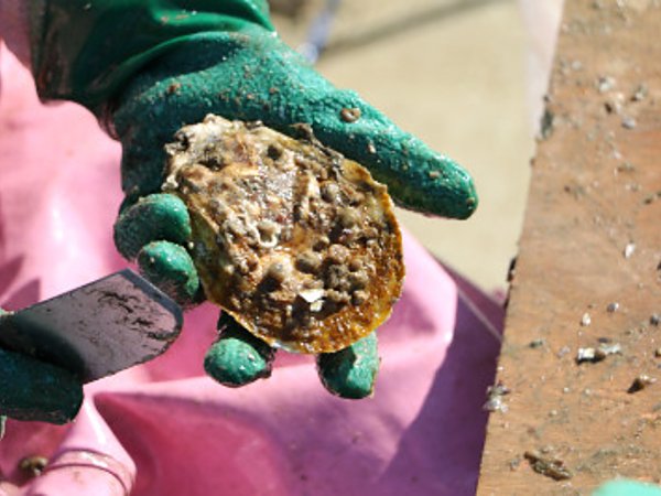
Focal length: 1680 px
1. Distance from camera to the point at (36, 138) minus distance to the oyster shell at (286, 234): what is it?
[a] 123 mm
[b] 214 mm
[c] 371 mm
[b] 214 mm
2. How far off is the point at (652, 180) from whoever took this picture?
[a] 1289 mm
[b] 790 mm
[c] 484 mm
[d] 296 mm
[b] 790 mm
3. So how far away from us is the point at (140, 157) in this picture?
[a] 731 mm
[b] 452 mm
[a] 731 mm
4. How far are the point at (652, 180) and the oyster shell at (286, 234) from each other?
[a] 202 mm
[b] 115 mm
[a] 202 mm
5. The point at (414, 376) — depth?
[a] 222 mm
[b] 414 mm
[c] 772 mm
[c] 772 mm
